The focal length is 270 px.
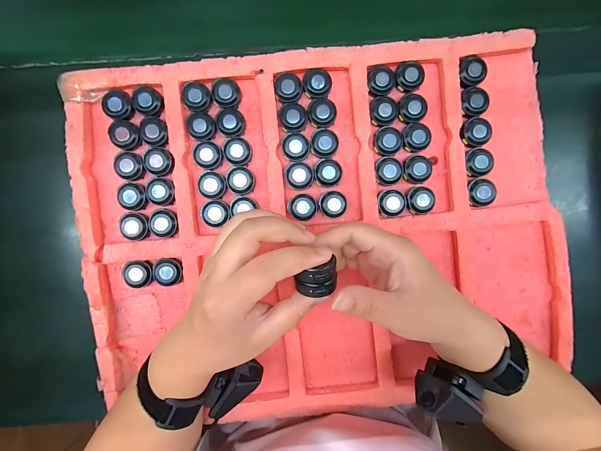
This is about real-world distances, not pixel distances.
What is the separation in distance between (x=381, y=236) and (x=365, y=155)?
120 mm

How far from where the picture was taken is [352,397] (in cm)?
29.5

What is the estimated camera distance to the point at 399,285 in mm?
193

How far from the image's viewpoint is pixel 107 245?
29.0 cm

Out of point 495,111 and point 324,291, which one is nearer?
point 324,291

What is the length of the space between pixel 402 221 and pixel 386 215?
0.02 m

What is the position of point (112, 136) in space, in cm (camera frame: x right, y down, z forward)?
(-19.5, -9.3, 28.5)

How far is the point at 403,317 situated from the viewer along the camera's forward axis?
0.18m

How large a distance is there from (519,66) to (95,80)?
44.9 centimetres

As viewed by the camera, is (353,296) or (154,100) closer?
(353,296)

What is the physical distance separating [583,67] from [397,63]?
26.1cm

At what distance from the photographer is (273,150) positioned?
0.942 feet

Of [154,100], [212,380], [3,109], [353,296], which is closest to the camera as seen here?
[353,296]

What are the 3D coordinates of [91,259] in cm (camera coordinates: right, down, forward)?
(-21.7, 3.5, 28.5)

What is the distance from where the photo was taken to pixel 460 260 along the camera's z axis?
29.3 centimetres

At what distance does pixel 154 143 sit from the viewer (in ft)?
0.94

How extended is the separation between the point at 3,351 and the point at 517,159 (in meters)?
0.66

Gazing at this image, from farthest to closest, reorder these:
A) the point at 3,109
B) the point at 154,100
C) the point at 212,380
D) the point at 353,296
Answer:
the point at 3,109, the point at 154,100, the point at 212,380, the point at 353,296

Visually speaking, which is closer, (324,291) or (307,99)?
(324,291)

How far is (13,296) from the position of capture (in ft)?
1.18

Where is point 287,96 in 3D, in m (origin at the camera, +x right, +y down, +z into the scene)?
(-0.013, -0.135, 0.288)

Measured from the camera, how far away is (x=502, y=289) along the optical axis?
0.30m

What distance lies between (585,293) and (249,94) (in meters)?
0.51
